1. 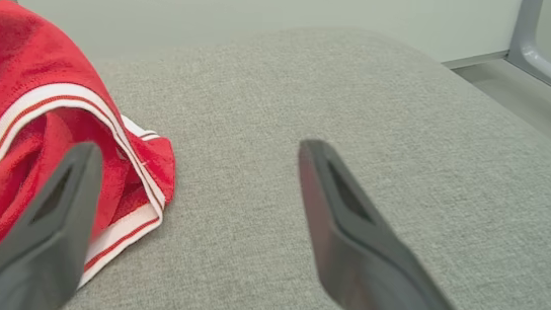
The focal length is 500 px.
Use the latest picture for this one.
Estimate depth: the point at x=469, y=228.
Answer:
11.5 inches
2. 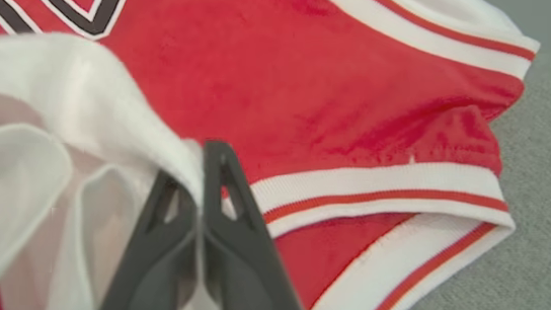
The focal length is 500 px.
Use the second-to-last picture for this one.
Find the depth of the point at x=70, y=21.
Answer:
28.6 inches
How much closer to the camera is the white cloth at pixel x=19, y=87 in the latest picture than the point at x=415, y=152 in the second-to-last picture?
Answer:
9.8 inches
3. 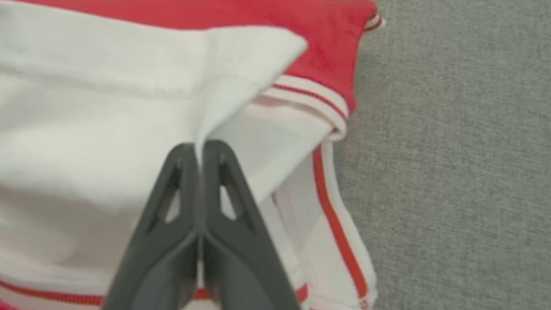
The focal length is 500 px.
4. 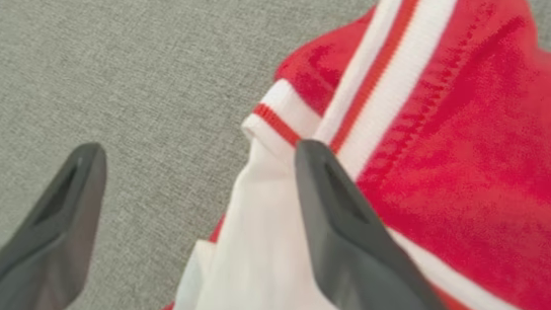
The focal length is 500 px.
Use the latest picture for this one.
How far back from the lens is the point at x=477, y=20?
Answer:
4.8 inches
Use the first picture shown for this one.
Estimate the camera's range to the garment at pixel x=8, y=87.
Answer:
9.2 inches
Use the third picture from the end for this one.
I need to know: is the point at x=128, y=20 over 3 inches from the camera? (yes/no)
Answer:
yes
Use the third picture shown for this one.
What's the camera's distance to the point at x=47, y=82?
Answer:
4.3 inches
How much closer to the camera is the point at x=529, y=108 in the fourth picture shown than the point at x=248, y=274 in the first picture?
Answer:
4.8 inches
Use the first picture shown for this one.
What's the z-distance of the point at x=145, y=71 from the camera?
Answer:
17.0 inches
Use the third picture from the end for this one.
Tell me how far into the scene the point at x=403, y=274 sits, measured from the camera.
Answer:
6.7 inches
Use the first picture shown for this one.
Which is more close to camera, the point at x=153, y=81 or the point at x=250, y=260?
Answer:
the point at x=250, y=260
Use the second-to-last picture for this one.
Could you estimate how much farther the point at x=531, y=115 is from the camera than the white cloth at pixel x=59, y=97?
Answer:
4.2 inches
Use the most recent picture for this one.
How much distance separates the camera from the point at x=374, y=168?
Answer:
4.8 inches
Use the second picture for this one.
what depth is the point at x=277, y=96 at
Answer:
6.8 inches
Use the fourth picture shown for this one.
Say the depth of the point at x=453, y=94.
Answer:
4.9 inches
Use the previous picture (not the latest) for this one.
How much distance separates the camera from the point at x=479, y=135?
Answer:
8.2 inches
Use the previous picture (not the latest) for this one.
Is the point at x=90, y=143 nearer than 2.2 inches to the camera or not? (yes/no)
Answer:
no
